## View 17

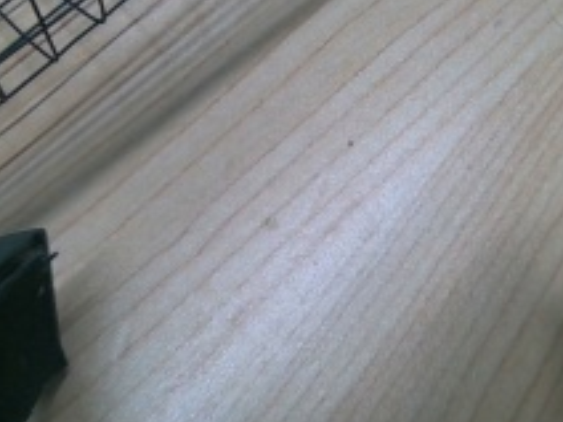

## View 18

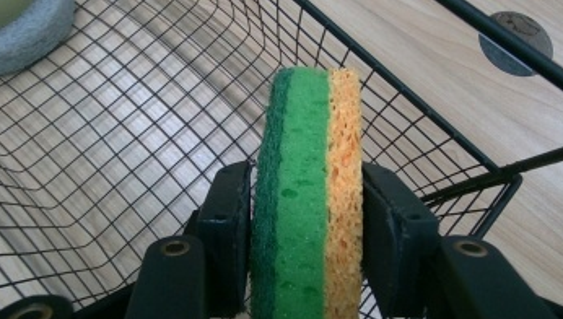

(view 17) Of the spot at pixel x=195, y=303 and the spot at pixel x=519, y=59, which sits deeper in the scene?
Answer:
the spot at pixel x=519, y=59
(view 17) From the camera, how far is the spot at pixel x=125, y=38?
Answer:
roughly 0.129 meters
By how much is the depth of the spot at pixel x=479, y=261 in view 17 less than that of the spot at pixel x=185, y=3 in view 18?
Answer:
0.112 meters
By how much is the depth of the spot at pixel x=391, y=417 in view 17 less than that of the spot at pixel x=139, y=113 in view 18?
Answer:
0.100 meters
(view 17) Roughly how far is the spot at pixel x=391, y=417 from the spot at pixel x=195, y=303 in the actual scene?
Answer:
roughly 0.039 meters
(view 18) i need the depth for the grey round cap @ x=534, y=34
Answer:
roughly 0.238 meters
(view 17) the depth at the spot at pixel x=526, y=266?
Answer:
roughly 0.108 meters
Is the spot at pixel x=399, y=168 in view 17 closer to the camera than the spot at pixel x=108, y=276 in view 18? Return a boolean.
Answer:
true
